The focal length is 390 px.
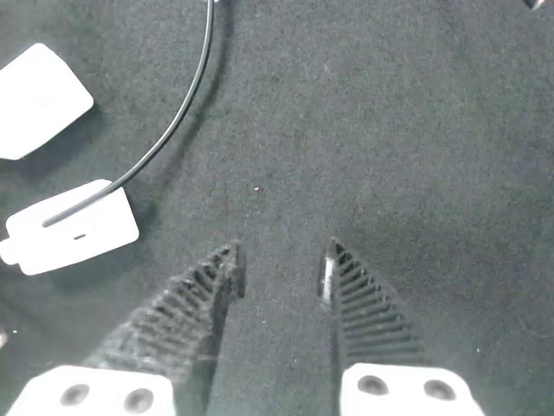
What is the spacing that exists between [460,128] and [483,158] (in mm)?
18

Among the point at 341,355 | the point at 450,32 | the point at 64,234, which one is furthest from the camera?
the point at 450,32

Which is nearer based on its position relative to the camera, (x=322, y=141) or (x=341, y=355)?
(x=341, y=355)

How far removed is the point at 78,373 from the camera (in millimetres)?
77

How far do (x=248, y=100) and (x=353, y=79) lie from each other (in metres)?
0.052

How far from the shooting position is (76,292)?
18.7 centimetres

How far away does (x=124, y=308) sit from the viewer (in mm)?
187

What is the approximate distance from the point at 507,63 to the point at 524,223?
76 mm

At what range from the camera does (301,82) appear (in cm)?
18.9

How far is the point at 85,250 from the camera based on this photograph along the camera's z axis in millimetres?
170

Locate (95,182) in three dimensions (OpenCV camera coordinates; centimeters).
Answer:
(-7.9, -0.9, 17.6)

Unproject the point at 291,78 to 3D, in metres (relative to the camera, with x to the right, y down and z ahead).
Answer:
(0.009, -0.059, 0.189)

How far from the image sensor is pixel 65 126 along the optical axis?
0.181 meters

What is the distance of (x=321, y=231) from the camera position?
0.187m

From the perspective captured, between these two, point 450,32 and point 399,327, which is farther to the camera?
point 450,32

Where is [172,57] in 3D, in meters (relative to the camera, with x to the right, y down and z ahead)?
(-0.048, -0.069, 0.190)

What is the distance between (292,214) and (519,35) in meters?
0.139

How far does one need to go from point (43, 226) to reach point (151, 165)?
0.172 ft

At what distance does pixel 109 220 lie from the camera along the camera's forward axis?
0.567 feet

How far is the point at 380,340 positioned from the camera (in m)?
0.089

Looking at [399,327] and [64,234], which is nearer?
[399,327]

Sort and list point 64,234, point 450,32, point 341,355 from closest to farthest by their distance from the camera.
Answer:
point 341,355
point 64,234
point 450,32
